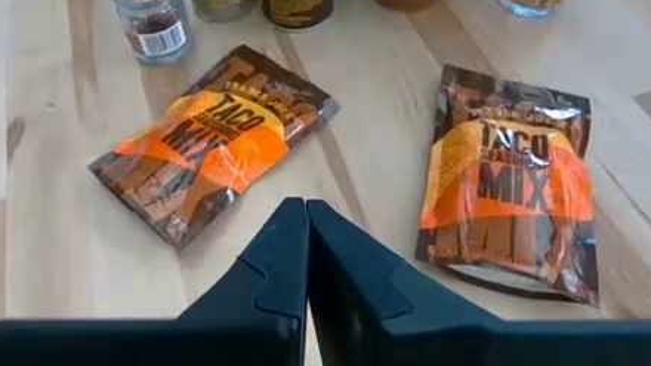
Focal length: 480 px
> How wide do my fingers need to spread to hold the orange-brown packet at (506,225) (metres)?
Around 0.076 metres.
